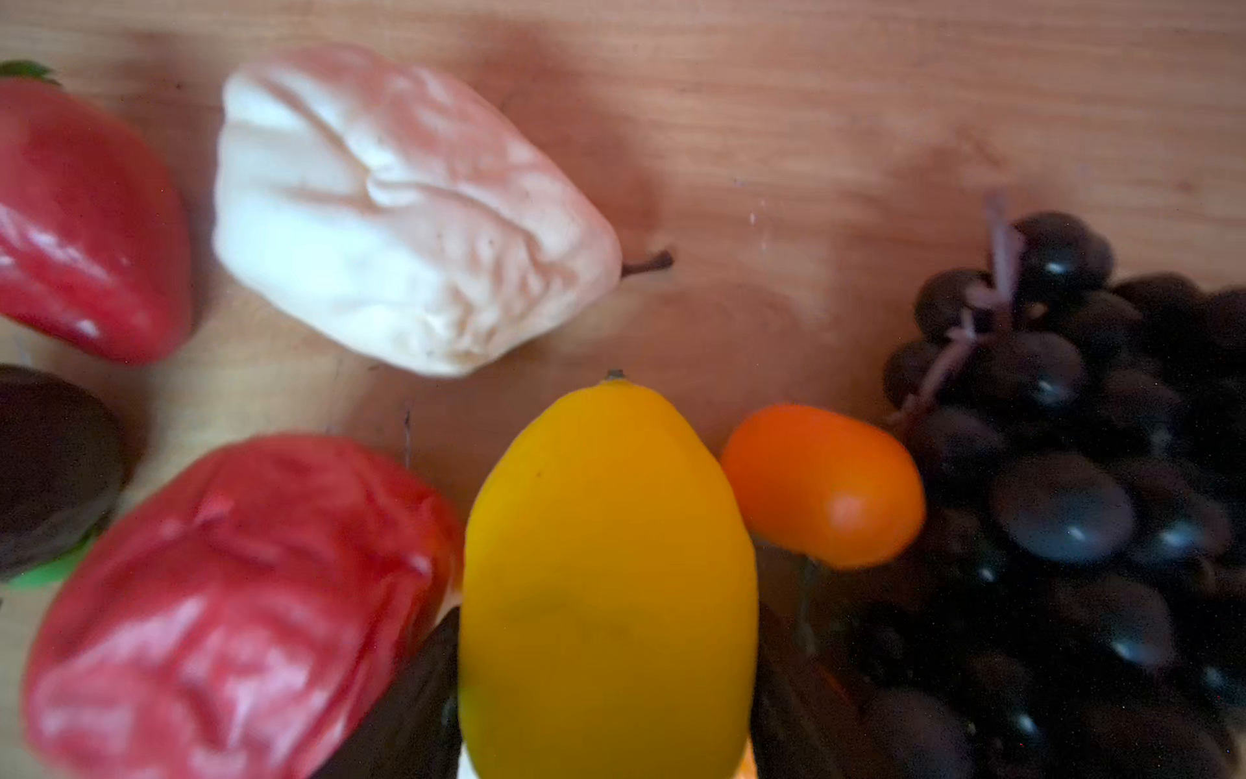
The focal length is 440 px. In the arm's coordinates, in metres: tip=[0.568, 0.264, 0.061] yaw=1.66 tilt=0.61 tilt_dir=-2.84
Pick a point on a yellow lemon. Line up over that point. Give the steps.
Yellow lemon: at (607, 573)
Going straight down, the gripper lands at: (603, 625)
Error right in the picture: about 0.005 m
Error up in the picture: about 0.017 m
Picture right, in the arm's axes = (cos(yaw), sin(yaw)) = (cos(1.66), sin(1.66)) = (-0.089, 0.996)
Picture up, in the arm's axes = (-sin(yaw), cos(yaw)) = (-0.996, -0.089)
Move = error right * picture right + error up * picture up = 0.005 * (-0.089, 0.996) + 0.017 * (-0.996, -0.089) = (-0.017, 0.003) m
New position = tip + move = (0.568, 0.264) + (-0.017, 0.003) = (0.551, 0.267) m
Distance to move = sqrt((-0.017)^2 + 0.003^2) = 0.017 m
Already lined up (within 0.02 m)? 0.017 < 0.02, so yes
